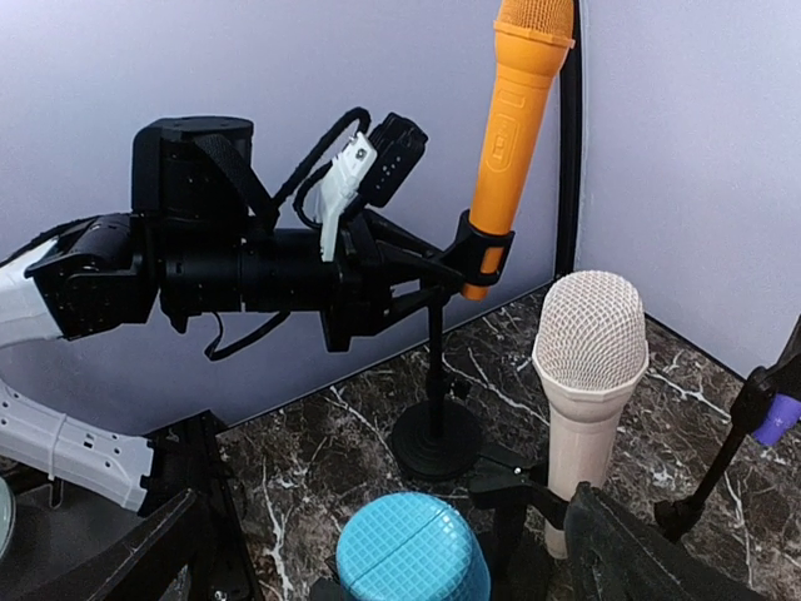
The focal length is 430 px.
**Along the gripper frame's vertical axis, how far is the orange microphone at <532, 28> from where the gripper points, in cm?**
up by 13.7 cm

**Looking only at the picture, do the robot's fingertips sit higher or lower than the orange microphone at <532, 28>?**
lower

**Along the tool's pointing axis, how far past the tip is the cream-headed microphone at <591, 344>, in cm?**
6.1 cm

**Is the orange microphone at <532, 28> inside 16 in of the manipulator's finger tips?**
yes

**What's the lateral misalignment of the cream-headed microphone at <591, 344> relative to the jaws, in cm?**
right by 7.2 cm

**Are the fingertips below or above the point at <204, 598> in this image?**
above

